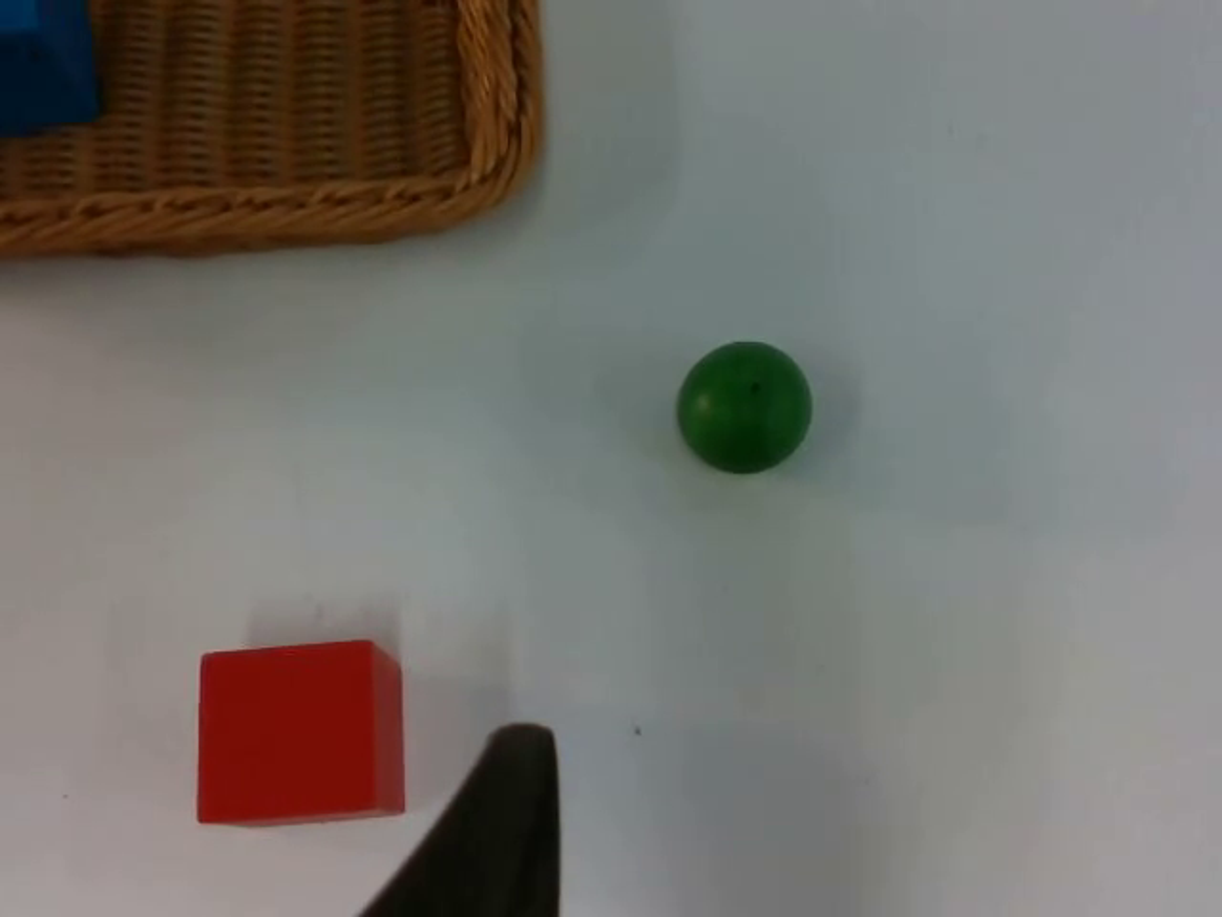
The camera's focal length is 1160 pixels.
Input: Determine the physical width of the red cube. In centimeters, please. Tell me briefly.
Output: It measures about 6.1 centimetres.
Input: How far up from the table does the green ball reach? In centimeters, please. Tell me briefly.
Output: Its top is 3.6 centimetres up.
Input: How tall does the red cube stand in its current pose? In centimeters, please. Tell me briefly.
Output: It stands 5.1 centimetres high.
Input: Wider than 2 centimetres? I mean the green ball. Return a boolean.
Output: true
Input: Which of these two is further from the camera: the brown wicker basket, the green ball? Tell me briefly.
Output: The brown wicker basket lies farther out.
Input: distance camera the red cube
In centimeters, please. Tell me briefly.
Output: Depth: 32.8 centimetres.
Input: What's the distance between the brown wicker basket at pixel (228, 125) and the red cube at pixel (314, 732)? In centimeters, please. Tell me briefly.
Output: My estimate is 23.6 centimetres.
